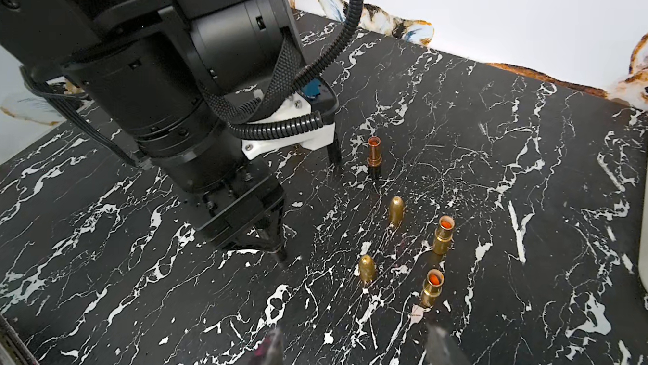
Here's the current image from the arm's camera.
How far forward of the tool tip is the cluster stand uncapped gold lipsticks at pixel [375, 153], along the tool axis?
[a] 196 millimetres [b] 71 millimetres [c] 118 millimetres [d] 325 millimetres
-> [d] 325 millimetres
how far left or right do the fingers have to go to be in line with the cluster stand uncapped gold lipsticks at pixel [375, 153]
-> right: 19 millimetres
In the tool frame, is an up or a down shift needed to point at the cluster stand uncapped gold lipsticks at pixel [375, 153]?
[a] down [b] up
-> [a] down
